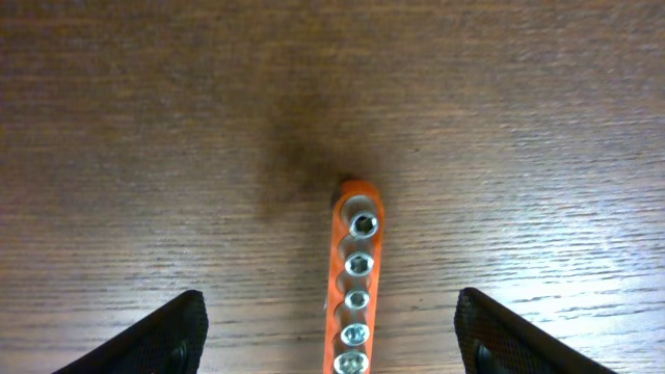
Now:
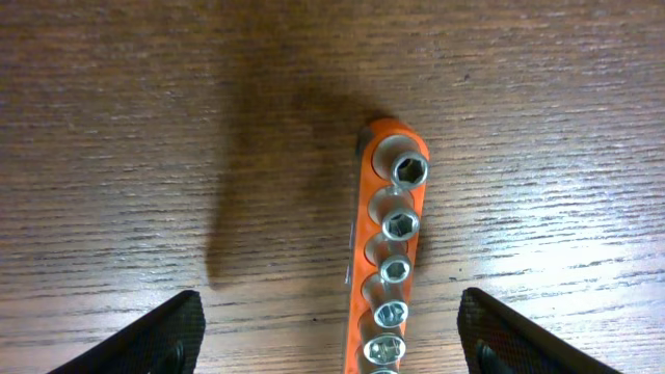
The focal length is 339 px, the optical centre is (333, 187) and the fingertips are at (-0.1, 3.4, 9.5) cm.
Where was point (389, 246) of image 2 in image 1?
[352, 280]
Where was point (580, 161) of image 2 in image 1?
[513, 215]
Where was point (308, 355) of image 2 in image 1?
[294, 369]
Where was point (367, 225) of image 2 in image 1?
[337, 263]
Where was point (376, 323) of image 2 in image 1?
[343, 341]
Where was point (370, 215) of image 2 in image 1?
[339, 255]
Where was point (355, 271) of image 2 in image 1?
[329, 299]
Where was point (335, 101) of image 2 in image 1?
[315, 166]
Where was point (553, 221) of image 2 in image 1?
[496, 262]
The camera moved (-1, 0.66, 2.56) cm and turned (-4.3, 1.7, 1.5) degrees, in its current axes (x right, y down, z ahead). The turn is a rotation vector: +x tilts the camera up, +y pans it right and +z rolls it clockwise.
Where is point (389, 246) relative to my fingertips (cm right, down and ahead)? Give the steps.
Match in image 1: (352, 280)
Lens distortion: small
With the camera's turn undone = (352, 280) rotated by (4.3, -1.7, -1.5) degrees = (344, 253)
Parallax in x = 344 − 389 = -45 px
Pixels from centre = 344 − 333 = 11 px
Depth = (focal length × move right − pixels from centre × move ahead) ÷ parallax = (339 × (-1) − 11 × 2.56) ÷ (-45) = (-339 − 28.16) ÷ (-45) = -367.16 ÷ (-45) = 8.2 cm
Right of the camera = (x − centre x) × depth ÷ focal length = (389 − 333) × 8.2 ÷ 339 = 1.4 cm
Down from the camera = (y − centre y) × depth ÷ focal length = (246 − 187) × 8.2 ÷ 339 = 1.4 cm
From the fingertips = (right, down, depth) − fingertips = (1.4, 1.4, 8.2) − (-0.1, 3.4, 9.5) = (1.5, -2.0, -1.3) cm
Would the fingertips close on that exact spot? no
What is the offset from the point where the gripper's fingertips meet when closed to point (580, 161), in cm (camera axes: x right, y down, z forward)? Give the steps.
Match in image 1: (513, 215)
Lens distortion: small
With the camera's turn undone = (513, 215) rotated by (4.3, -1.7, -1.5) degrees = (500, 185)
Parallax in x = 500 − 580 = -80 px
Pixels from centre = 500 − 333 = 167 px
Depth = (focal length × move right − pixels from centre × move ahead) ÷ parallax = (339 × (-1) − 167 × 2.56) ÷ (-80) = (-339 − 427.52) ÷ (-80) = -766.52 ÷ (-80) = 9.6 cm
Right of the camera = (x − centre x) × depth ÷ focal length = (580 − 333) × 9.6 ÷ 339 = 7.0 cm
Down from the camera = (y − centre y) × depth ÷ focal length = (161 − 187) × 9.6 ÷ 339 = -0.7 cm
From the fingertips = (right, down, depth) − fingertips = (7.0, -0.7, 9.6) − (-0.1, 3.4, 9.5) = (7.1, -4.1, 0.1) cm
Would the fingertips close on that exact spot? no
